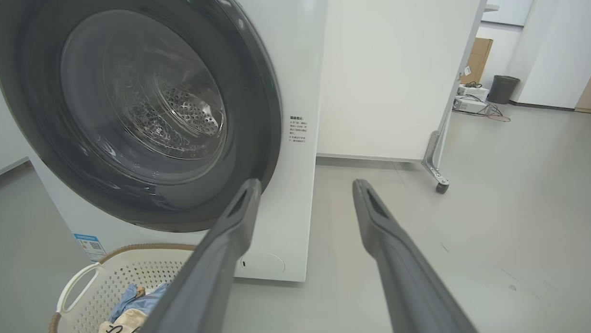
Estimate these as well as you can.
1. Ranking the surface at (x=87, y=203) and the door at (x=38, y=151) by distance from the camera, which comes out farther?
the surface at (x=87, y=203)
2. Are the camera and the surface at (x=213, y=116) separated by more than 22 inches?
no
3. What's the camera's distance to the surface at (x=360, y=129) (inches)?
43.0 inches
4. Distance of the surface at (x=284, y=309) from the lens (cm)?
56.2 centimetres
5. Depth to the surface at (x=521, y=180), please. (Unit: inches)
46.1 inches
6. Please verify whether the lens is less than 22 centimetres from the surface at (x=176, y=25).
no
